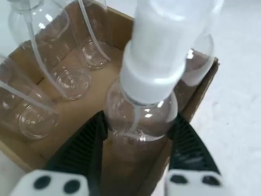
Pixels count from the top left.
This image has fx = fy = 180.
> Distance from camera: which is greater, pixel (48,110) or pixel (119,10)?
Pixel (119,10).
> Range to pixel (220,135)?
179 millimeters.
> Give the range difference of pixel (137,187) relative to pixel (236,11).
-93 millimeters.
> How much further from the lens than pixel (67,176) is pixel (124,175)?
90 millimeters.
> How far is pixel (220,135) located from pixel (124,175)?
99 millimeters.
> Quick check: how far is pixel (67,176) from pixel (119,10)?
238 millimeters.
